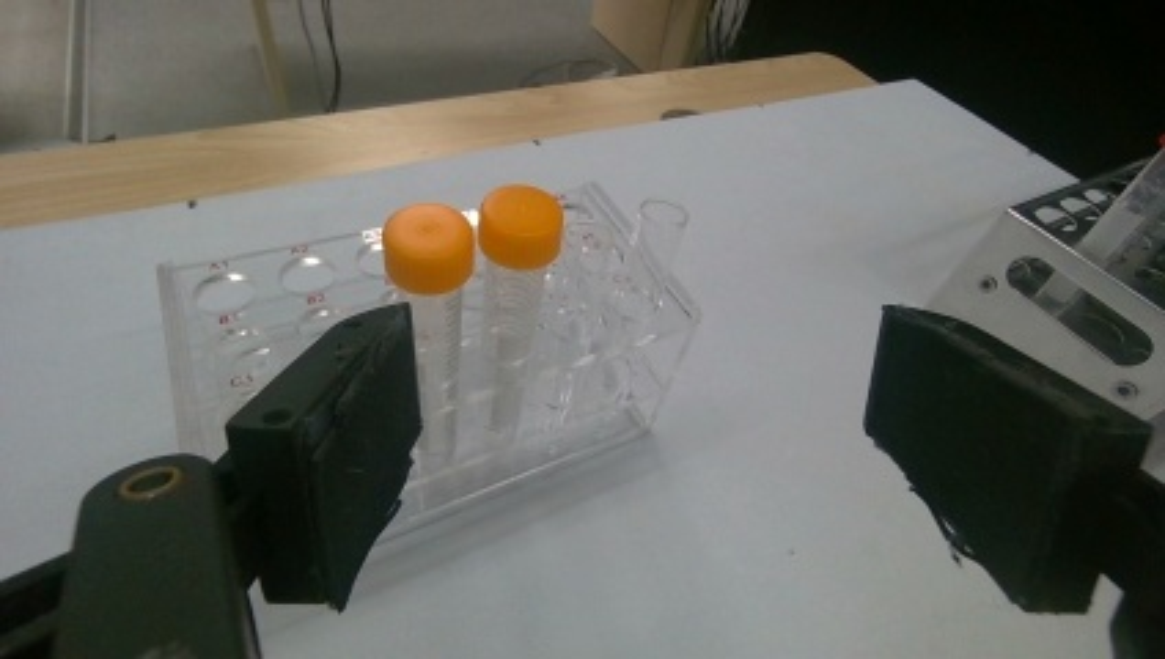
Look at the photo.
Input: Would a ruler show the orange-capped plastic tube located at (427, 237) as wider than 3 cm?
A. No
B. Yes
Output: A
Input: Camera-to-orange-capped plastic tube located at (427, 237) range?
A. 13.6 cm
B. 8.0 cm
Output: A
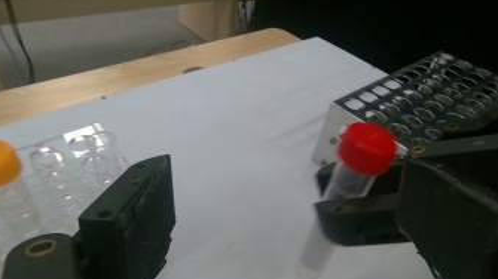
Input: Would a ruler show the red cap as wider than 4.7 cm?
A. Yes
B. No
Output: B
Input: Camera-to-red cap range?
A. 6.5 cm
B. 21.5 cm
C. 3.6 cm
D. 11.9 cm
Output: D
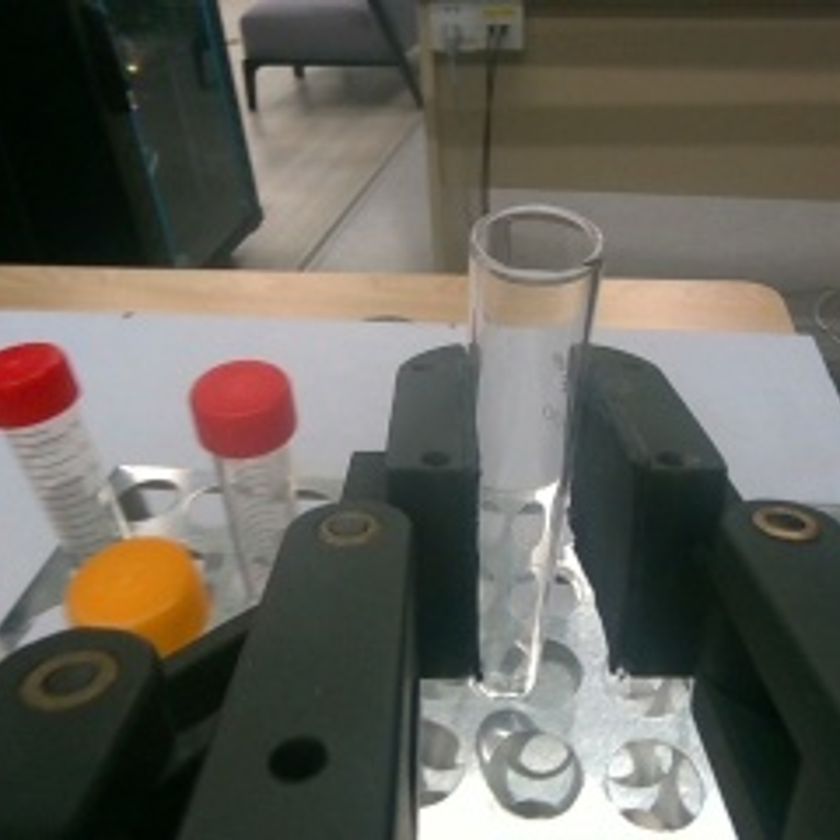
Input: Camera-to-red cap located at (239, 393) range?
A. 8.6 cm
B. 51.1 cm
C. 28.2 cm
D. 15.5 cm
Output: D
